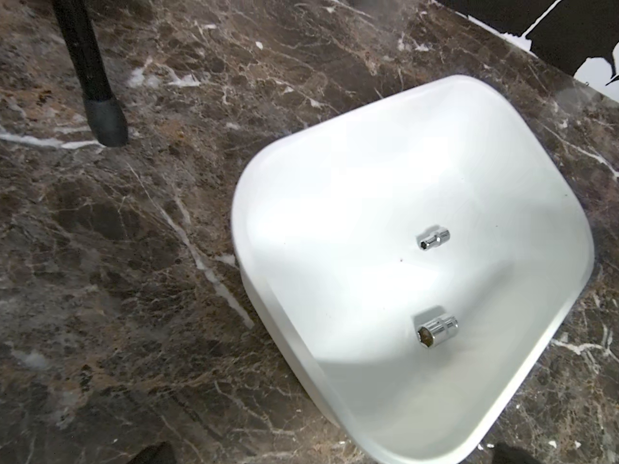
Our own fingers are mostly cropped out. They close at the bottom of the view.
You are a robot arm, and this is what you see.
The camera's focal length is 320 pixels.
Give the sideways, vertical and forward/back distances from the fingertips to the box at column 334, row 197. Reply in plain English. Answer: 3 mm left, 30 mm up and 173 mm forward, relative to the hand.
